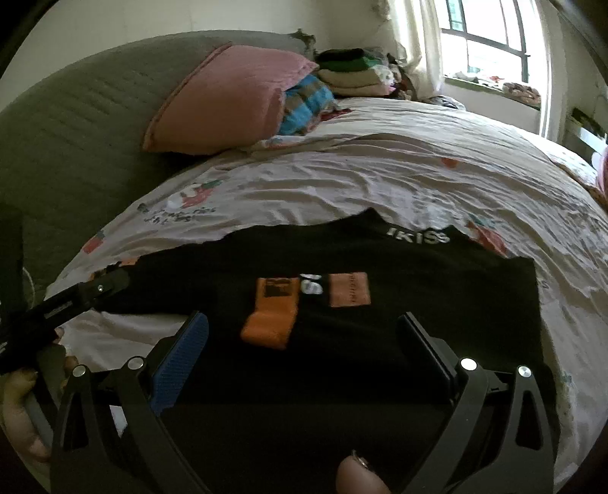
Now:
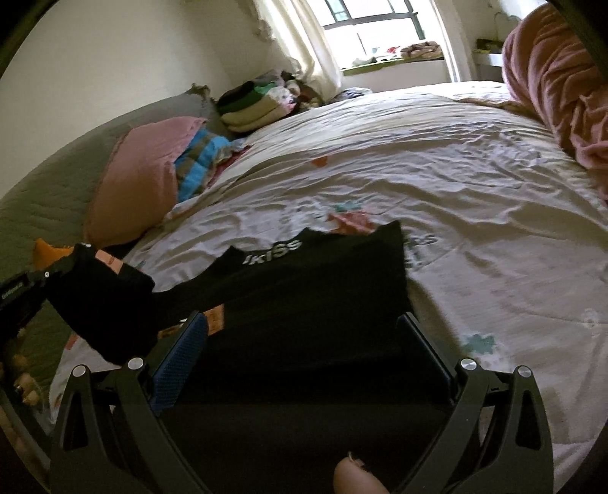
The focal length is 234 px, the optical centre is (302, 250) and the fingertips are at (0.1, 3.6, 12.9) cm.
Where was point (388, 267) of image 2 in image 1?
[524, 297]
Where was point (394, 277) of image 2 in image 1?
[527, 306]
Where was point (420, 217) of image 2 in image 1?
[538, 261]
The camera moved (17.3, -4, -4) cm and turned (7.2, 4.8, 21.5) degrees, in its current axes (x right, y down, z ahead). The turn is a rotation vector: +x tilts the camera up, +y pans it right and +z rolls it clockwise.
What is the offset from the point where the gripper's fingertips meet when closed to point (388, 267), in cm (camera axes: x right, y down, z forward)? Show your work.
Match in image 1: (524, 297)
Lens distortion: too large to triangulate
Depth ≈ 23.2 cm
Right of the camera ≈ 9.0 cm
Down from the camera ≈ 1.8 cm
From the fingertips = (right, down, depth) - fingertips = (9.0, 1.8, 23.2) - (0.1, 3.6, 12.9) = (8.9, -1.8, 10.3) cm
Between the fingers? no
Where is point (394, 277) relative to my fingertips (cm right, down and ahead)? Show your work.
Match in image 1: (527, 306)
Lens distortion: too large to triangulate
Depth ≈ 22.1 cm
Right of the camera ≈ 9.2 cm
Down from the camera ≈ 2.7 cm
From the fingertips = (right, down, depth) - fingertips = (9.2, 2.7, 22.1) - (0.1, 3.6, 12.9) = (9.1, -0.9, 9.2) cm
Between the fingers? no
